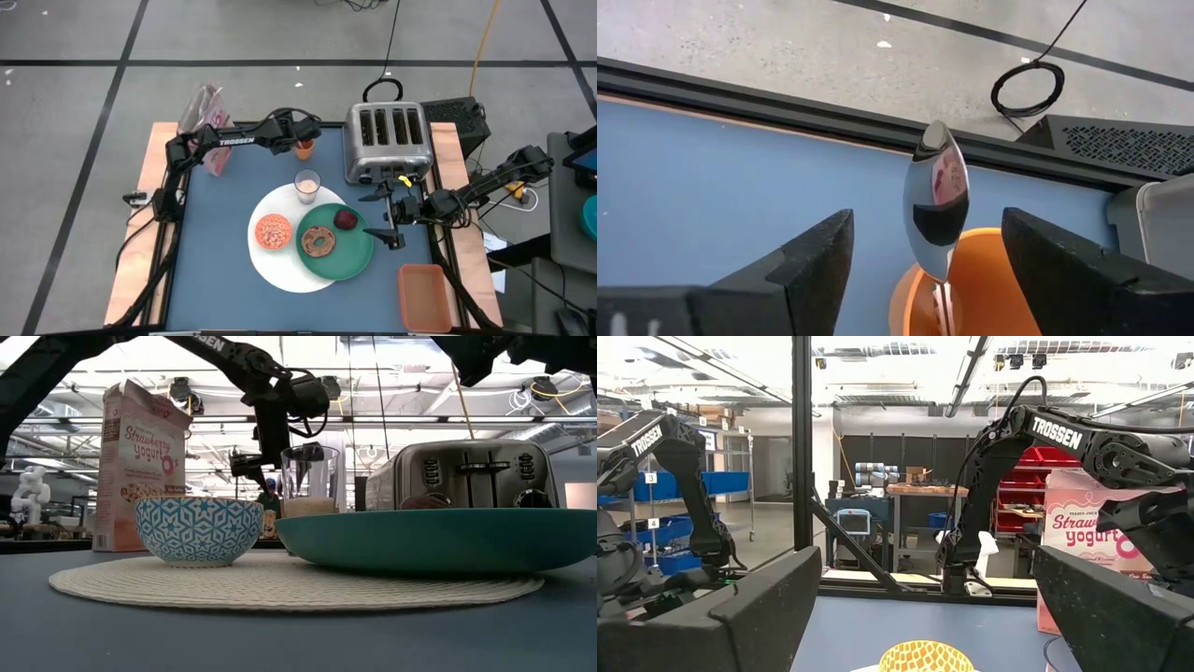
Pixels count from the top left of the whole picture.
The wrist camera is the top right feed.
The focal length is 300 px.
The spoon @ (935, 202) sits 3.1 cm from the gripper's fingertips.
